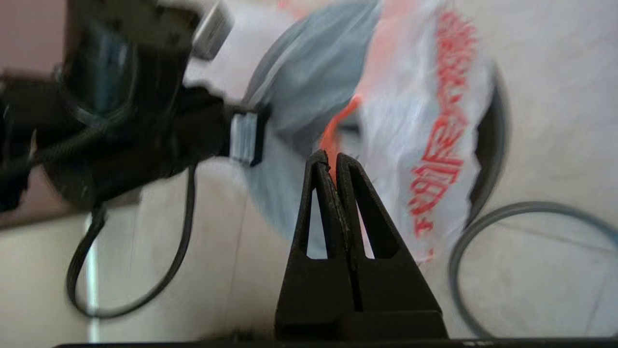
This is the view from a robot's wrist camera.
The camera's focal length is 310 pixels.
Let me know how far beyond the point at <301, 80> the point at <549, 286> sits along the viewing direction. Use centimetres. No need to be exact. Leave out the unit. -> 16
Is the point at <202, 99> nearer to the camera than the point at <249, 47>, or the other way round? -> point at <202, 99>
What's the depth of the point at <540, 239> in this frame in centimetres? No need to be exact. Leave out the unit. -> 47
